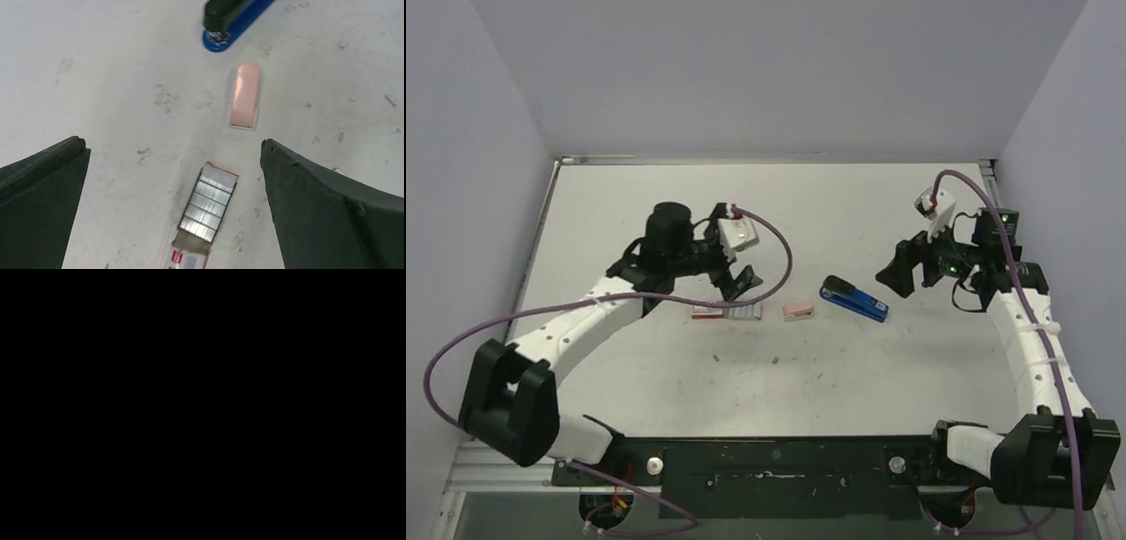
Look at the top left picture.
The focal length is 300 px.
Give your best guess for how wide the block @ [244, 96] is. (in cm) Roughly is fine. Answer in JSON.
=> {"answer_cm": 3}
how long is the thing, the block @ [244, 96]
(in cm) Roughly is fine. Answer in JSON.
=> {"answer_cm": 7}
